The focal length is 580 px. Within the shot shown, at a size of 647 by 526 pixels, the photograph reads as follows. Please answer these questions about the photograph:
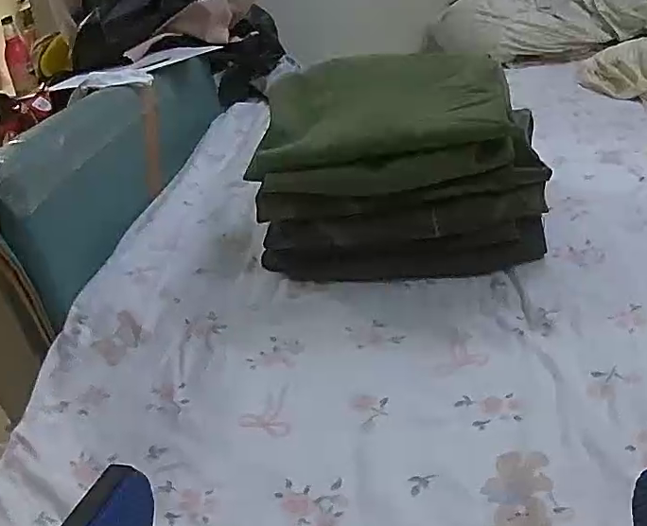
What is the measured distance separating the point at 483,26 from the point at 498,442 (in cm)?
127.6

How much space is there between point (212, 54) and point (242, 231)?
2.322 ft

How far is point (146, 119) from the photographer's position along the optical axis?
3.061 ft

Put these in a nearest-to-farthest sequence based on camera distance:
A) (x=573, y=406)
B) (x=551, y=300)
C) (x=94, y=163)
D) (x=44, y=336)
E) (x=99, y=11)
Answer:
(x=573, y=406) < (x=551, y=300) < (x=44, y=336) < (x=94, y=163) < (x=99, y=11)

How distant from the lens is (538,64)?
1.360m

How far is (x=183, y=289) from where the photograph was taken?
2.162ft

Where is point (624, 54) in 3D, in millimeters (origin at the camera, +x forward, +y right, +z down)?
(1124, 659, -484)

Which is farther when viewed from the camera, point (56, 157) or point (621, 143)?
point (621, 143)

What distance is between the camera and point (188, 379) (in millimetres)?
541

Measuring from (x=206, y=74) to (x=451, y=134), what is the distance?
916 mm

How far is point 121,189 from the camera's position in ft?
2.715

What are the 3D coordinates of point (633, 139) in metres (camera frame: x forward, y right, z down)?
(0.854, 0.506, -0.214)

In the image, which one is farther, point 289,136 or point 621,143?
point 621,143

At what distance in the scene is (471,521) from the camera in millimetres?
349

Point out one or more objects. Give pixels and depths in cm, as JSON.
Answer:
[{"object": "grey pillow", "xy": [539, 21], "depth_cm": 135.7}]

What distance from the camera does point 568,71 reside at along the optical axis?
4.210 feet

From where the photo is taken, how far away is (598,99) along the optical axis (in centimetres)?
106.8

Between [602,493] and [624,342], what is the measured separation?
161 millimetres
